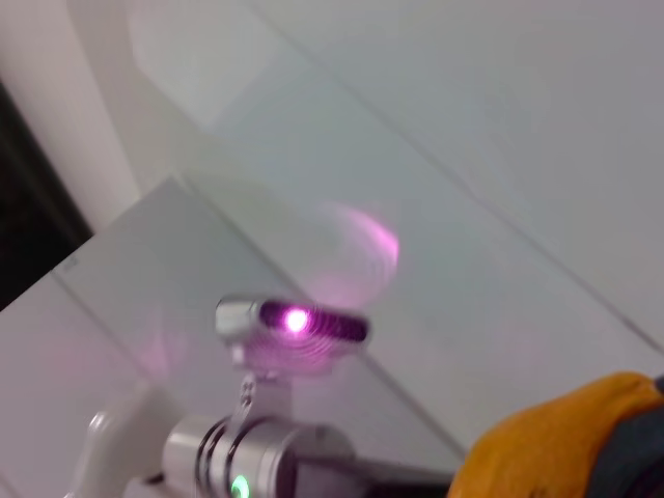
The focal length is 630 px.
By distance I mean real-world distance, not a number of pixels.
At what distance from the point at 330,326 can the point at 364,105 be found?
37.2 cm

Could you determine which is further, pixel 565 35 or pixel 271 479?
pixel 565 35

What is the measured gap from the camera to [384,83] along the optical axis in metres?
0.61

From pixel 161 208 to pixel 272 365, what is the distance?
1.01m

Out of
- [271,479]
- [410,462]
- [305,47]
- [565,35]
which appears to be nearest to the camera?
[271,479]

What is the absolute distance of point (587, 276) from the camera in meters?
0.60

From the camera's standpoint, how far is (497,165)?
0.58 metres

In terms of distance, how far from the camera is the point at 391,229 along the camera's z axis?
799 mm

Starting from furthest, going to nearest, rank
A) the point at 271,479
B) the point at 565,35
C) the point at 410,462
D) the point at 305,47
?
the point at 410,462
the point at 305,47
the point at 565,35
the point at 271,479

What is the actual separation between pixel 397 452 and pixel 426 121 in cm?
75.7

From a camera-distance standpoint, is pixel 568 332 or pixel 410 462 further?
pixel 410 462

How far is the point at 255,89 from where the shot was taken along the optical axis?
2.624 ft

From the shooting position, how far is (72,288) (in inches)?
50.02

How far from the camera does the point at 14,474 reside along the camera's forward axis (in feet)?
3.89

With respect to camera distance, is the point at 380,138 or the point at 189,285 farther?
the point at 189,285

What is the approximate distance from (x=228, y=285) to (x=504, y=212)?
749 millimetres

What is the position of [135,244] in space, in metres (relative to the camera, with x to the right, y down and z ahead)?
(-0.414, -0.013, 1.283)

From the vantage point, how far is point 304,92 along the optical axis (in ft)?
2.38

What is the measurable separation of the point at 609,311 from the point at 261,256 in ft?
2.51

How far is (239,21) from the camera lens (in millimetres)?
714

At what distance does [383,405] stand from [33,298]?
0.72 meters

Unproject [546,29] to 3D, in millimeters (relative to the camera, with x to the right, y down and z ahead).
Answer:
(146, -156, 448)

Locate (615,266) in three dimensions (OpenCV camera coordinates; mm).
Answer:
(245, 14, 562)
